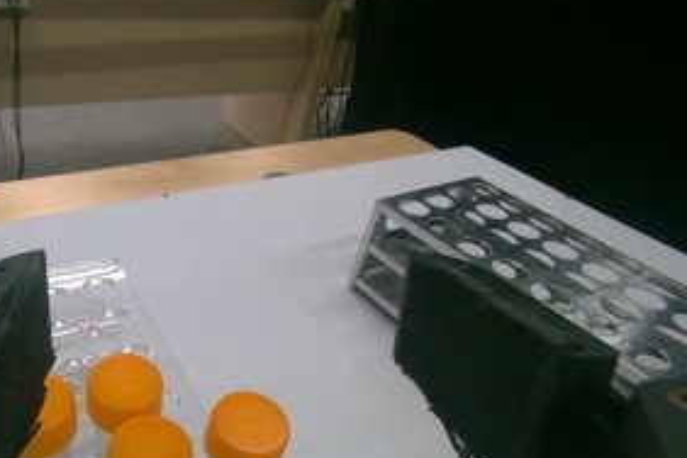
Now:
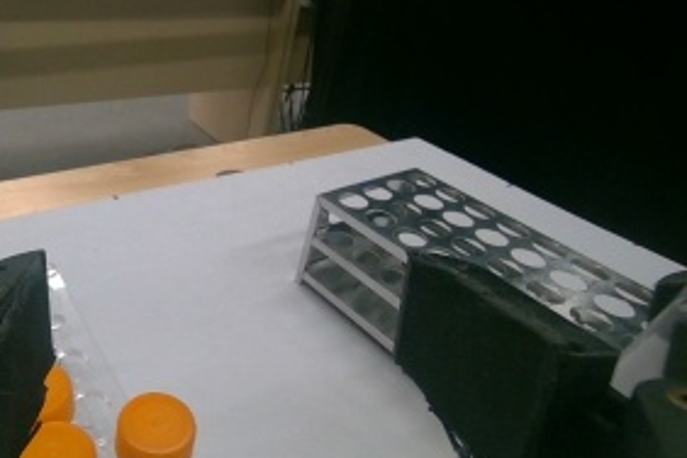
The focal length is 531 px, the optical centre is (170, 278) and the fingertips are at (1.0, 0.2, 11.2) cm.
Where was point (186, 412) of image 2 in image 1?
[280, 412]
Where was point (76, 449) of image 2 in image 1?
[174, 443]
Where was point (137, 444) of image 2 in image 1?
[232, 441]
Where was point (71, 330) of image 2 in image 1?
[137, 325]
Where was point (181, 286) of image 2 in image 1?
[234, 286]
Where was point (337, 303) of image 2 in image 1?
[390, 310]
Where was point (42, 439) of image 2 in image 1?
[137, 433]
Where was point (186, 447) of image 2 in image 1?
[280, 447]
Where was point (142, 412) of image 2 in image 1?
[237, 410]
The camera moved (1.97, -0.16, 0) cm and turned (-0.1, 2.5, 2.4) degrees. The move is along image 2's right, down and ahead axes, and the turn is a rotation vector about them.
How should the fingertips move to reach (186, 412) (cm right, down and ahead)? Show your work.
Same point in image 1: (280, 412)
Lens distortion: small
Without the rotation = (280, 412) rotated by (0.1, -2.5, -2.4) degrees = (261, 406)
Shift in x = 261 − 186 = 75 px
Pixels from centre = 261 − 170 = 91 px
Depth = (focal length × move right − pixels from centre × move ahead) ÷ shift = (531 × 1.97 − 91 × 0) ÷ 75 = (1046.07 − 0) ÷ 75 = 1046.07 ÷ 75 = 13.9 cm
Right of the camera = (x − centre x) × depth ÷ focal length = (186 − 170) × 13.9 ÷ 531 = 0.4 cm
Down from the camera = (y − centre y) × depth ÷ focal length = (412 − 278) × 13.9 ÷ 531 = 3.5 cm
Offset = (right, down, depth) − fingertips = (0.4, 3.5, 13.9) − (1.0, 0.2, 11.2) = (-0.6, 3.3, 2.7) cm
Between the fingers? no
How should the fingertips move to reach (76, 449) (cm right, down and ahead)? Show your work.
Same point in image 1: (174, 443)
Lens distortion: small
Without the rotation = (174, 443) rotated by (0.1, -2.5, -2.4) degrees = (158, 442)
Shift in x = 158 − 76 = 82 px
Pixels from centre = 158 − 170 = -12 px
Depth = (focal length × move right − pixels from centre × move ahead) ÷ shift = (531 × 1.97 − (-12) × 0) ÷ 82 = (1046.07 − 0) ÷ 82 = 1046.07 ÷ 82 = 12.8 cm
Right of the camera = (x − centre x) × depth ÷ focal length = (76 − 170) × 12.8 ÷ 531 = -2.3 cm
Down from the camera = (y − centre y) × depth ÷ focal length = (449 − 278) × 12.8 ÷ 531 = 4.1 cm
Offset = (right, down, depth) − fingertips = (-2.3, 4.1, 12.8) − (1.0, 0.2, 11.2) = (-3.3, 3.9, 1.6) cm
Between the fingers? no
